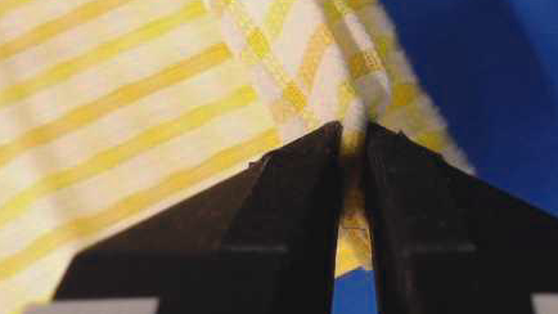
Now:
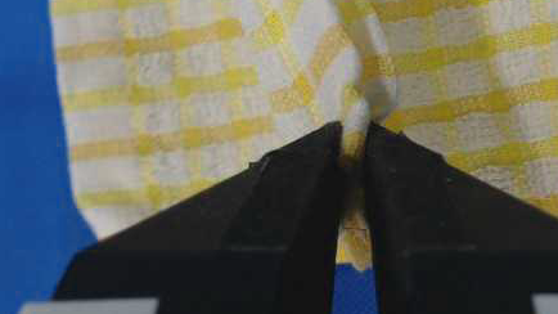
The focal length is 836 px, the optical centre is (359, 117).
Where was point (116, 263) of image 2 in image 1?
on the gripper
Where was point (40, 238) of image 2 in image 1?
out of view
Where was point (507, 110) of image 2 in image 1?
out of view
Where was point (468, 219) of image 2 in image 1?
on the gripper
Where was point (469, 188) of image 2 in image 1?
on the gripper
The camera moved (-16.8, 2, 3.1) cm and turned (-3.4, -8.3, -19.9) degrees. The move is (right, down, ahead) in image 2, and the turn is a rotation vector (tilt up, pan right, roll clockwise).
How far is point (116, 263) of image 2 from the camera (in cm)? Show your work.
In image 1: it moves with the camera, so can't triangulate
Estimated depth ≈ 8.2 cm
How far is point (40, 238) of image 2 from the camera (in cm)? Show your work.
In image 1: out of view, so can't triangulate
Estimated depth ≈ 22.0 cm
